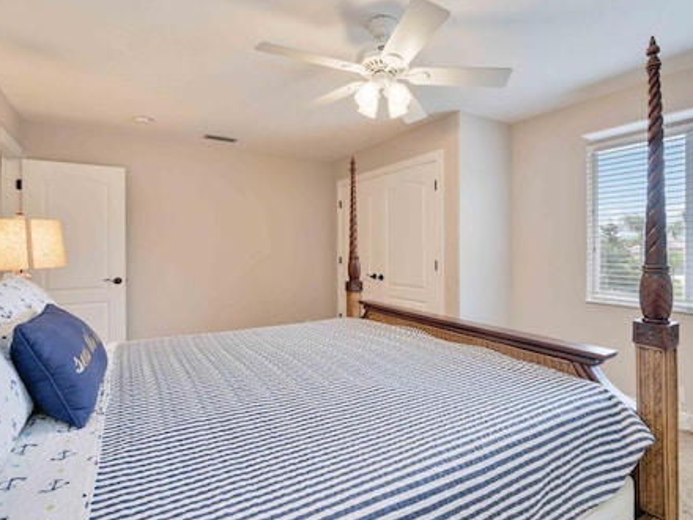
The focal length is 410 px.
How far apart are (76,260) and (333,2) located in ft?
10.9

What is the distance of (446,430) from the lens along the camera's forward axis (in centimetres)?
100

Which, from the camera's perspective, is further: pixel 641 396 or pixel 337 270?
pixel 337 270

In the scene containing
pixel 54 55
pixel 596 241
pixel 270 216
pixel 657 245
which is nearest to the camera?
pixel 657 245

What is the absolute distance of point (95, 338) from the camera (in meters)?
1.51

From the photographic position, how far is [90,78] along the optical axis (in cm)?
283

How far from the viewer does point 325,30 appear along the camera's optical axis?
6.88ft

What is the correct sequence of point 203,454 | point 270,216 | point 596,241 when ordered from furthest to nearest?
point 270,216
point 596,241
point 203,454

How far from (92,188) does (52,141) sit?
21.2 inches

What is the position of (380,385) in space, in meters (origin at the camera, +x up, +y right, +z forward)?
(-0.41, 0.12, 1.36)

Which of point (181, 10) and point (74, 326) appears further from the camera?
point (181, 10)

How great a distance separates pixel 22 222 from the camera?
2549 millimetres

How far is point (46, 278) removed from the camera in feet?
12.5

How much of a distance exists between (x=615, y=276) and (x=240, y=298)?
3743 mm

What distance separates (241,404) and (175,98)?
2.72 meters

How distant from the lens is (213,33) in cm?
221

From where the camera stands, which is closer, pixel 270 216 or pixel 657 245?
pixel 657 245

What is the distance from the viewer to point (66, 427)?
109cm

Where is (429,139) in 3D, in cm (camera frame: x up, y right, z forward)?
(110, 77, 363)

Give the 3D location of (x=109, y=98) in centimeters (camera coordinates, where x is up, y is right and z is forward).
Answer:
(122, -175, 321)

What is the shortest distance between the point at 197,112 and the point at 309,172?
1.84 m

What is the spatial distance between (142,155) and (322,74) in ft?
8.22

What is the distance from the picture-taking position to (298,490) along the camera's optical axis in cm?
80
